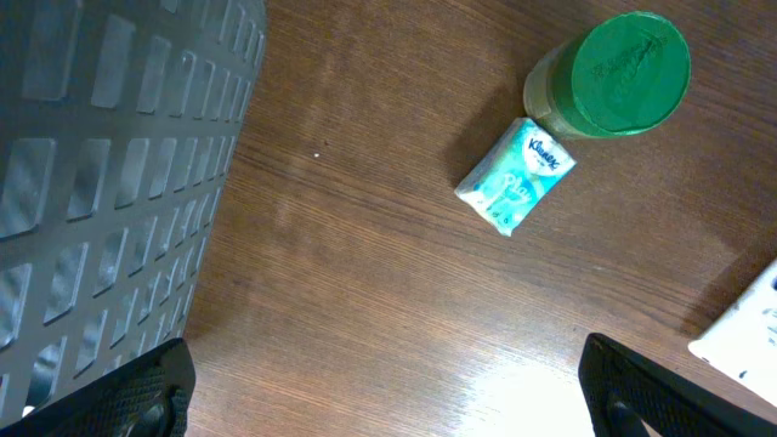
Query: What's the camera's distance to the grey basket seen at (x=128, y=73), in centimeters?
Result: The depth is 12.1 centimeters.
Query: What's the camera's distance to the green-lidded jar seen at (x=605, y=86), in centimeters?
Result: The depth is 21.8 centimeters.
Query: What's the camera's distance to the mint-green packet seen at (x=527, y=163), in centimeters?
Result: The depth is 27.6 centimeters.
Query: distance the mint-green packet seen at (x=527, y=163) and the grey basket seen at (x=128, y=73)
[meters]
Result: Around 0.236 meters.
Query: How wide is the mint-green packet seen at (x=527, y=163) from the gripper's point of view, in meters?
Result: 0.048 meters wide.
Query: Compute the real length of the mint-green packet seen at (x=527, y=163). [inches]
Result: My estimate is 2.9 inches.
